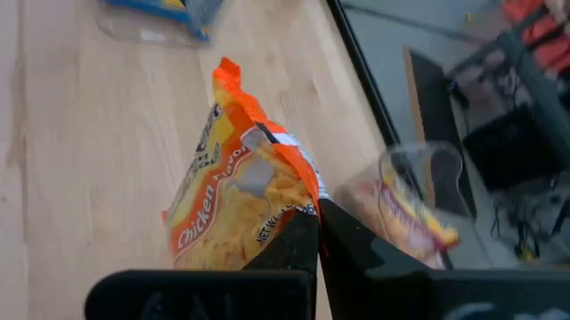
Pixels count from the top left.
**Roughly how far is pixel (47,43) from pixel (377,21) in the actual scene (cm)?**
253.9 cm

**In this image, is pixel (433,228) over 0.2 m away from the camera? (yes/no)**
Yes

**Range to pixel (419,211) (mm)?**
378 mm

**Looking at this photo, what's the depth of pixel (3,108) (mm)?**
275 mm

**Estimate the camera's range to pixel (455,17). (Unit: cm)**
326.7 cm

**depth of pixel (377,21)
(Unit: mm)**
2397 mm

